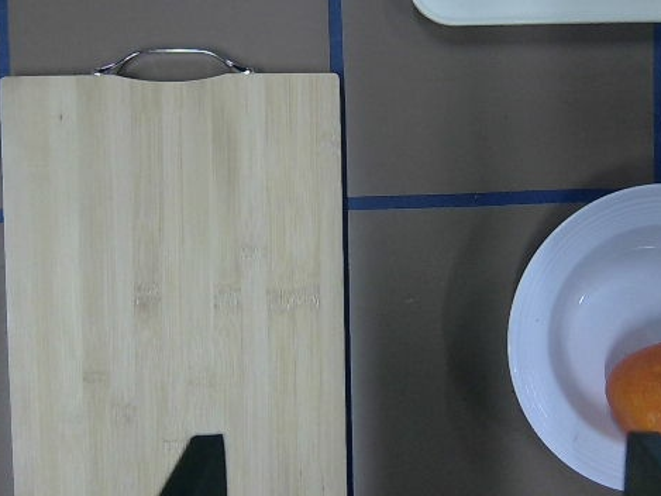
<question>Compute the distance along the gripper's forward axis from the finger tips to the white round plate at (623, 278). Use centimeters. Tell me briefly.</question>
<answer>About 32 cm along the axis.</answer>
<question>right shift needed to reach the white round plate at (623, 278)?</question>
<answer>yes</answer>
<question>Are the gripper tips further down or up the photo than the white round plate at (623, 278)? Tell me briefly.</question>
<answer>In the photo, the gripper tips appear further down.</answer>
